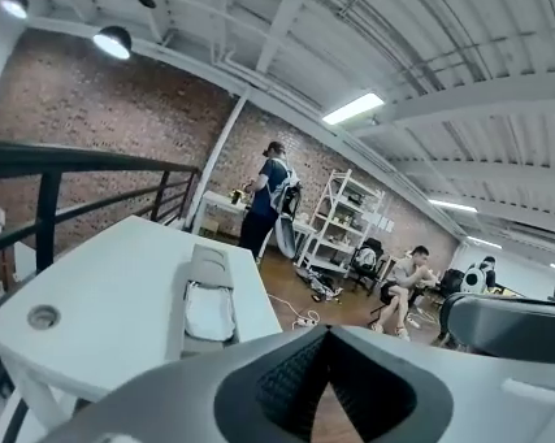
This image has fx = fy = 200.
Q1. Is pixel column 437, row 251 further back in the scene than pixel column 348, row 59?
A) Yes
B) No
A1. A

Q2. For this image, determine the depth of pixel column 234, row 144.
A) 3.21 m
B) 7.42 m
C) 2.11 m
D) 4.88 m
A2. A

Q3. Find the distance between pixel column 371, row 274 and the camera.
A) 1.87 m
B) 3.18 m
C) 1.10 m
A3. B

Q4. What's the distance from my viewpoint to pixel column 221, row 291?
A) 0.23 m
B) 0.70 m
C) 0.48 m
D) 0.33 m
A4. C

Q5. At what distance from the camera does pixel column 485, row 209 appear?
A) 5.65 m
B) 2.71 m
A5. B

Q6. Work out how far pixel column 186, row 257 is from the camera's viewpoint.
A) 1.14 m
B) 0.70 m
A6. B

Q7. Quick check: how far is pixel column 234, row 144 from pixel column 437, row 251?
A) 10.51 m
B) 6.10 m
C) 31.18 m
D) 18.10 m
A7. B

